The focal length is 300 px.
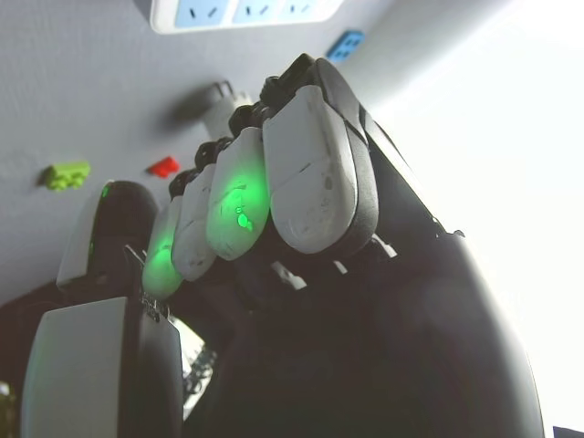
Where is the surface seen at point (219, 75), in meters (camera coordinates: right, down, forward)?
(-0.098, -0.167, 0.317)

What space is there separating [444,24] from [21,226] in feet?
1.992

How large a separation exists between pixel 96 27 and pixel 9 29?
46 millimetres

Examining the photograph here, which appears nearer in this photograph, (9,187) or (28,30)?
(28,30)

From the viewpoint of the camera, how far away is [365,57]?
0.461 m

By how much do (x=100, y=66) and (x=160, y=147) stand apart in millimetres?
178

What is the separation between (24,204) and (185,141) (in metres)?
0.195

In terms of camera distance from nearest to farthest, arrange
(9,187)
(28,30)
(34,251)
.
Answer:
(28,30)
(9,187)
(34,251)

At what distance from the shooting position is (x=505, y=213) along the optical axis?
20.50 inches

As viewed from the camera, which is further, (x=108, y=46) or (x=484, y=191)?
(x=484, y=191)

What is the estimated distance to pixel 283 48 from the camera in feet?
1.117

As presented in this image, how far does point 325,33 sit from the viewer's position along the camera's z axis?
0.362 m

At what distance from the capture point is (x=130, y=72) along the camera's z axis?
0.788 ft

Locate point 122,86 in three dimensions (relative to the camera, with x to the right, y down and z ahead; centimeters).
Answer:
(-15.9, -12.3, 24.9)

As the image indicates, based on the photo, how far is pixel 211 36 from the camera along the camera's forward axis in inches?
10.19

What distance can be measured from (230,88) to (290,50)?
3.29 inches

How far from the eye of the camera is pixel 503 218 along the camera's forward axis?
1.718 ft

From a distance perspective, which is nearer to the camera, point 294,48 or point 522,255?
point 294,48

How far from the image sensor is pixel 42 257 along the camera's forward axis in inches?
19.38

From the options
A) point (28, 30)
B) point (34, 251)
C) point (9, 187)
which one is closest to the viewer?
point (28, 30)

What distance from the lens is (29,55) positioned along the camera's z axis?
0.577ft

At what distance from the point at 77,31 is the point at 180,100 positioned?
0.461 feet

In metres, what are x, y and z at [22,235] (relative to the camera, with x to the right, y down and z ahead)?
(-0.380, 0.004, 0.385)
